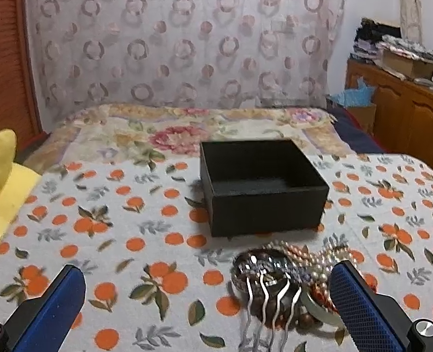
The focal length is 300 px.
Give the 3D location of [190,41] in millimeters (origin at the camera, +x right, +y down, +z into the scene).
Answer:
(-180, -953, 1996)

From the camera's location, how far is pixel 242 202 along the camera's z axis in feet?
0.990

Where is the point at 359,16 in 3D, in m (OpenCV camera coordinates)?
(1.143, -1.271, 1.989)

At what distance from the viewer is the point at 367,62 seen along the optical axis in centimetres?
198.5

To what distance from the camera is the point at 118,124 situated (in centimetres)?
130.9

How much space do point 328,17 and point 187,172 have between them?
2.122 meters

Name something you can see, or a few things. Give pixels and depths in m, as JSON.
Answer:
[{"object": "metal hair comb", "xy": [267, 307], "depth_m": 0.234}]

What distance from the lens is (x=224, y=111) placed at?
1.502 metres

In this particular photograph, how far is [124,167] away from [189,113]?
1077 mm

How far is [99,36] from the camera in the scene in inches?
73.98

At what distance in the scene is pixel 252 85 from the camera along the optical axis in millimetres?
2207

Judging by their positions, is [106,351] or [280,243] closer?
[106,351]

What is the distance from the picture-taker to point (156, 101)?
2.175 meters

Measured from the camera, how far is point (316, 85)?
221.8cm

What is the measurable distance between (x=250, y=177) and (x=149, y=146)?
0.798 meters

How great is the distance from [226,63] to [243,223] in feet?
6.516

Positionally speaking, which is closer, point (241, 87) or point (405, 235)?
point (405, 235)

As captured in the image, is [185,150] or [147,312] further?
[185,150]
